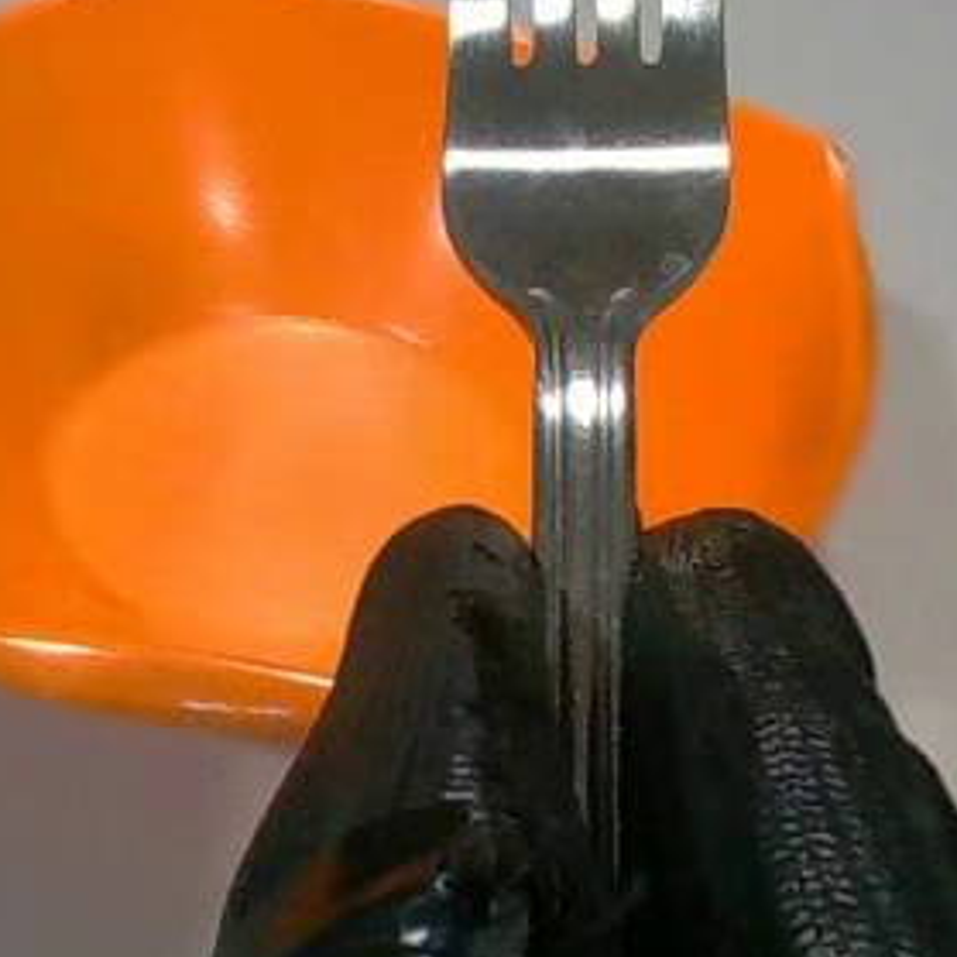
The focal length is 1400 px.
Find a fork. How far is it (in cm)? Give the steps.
Pixel: (584, 145)
Edge pixels: (471, 270), (701, 270)
Span in pixels = 701 - 471 = 230 px
Physical span ≈ 1.9 cm
Depth = focal length * physical span / span in pixels = 1400 * 1.9 / 230 = 11.6 cm
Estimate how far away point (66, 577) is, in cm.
23.0
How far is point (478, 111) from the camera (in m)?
0.122
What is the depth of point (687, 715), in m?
0.075
